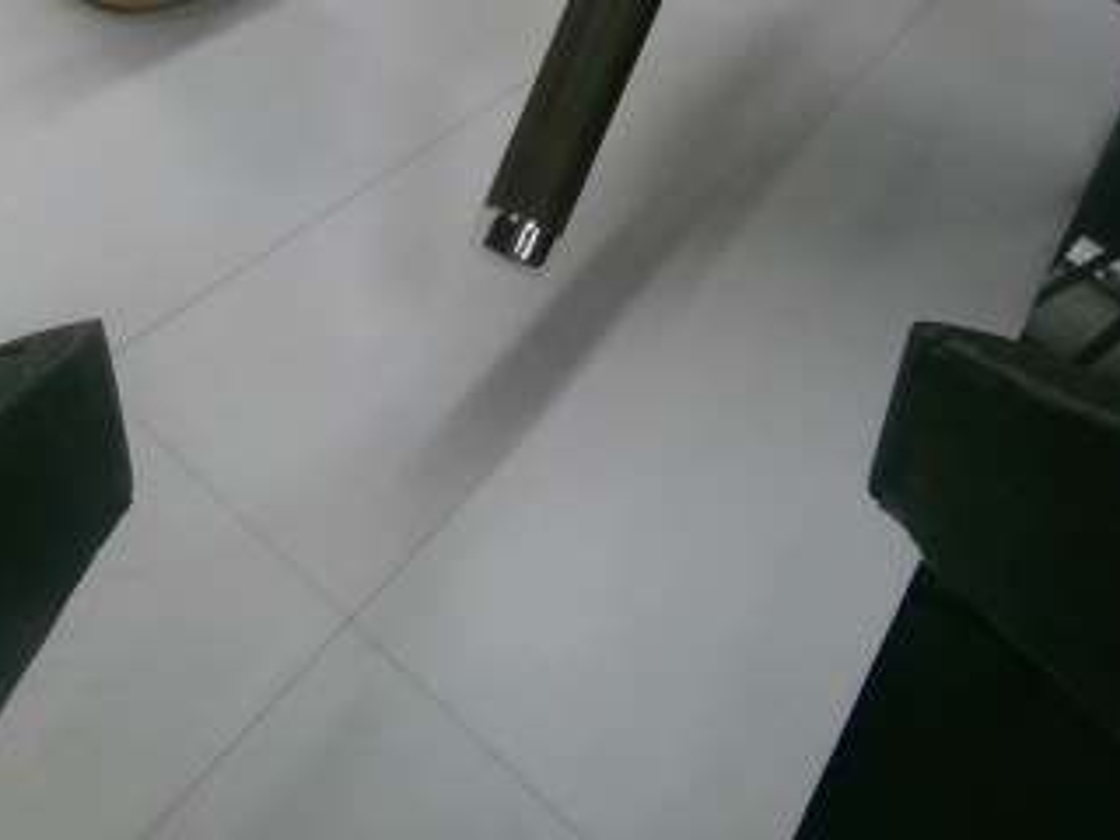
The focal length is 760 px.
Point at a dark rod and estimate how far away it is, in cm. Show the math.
Location: (572, 145)
Endpoints: (525, 104), (602, 137)
Apparent span = √((602 − 525)² + (137 − 104)²) = 84 px
True span ≈ 1.8 cm
Depth = focal length × true span ÷ apparent span = 760 × 1.8 ÷ 84 = 16.3 cm
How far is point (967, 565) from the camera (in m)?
0.075
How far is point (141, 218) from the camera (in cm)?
22.2
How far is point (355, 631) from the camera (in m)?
0.176
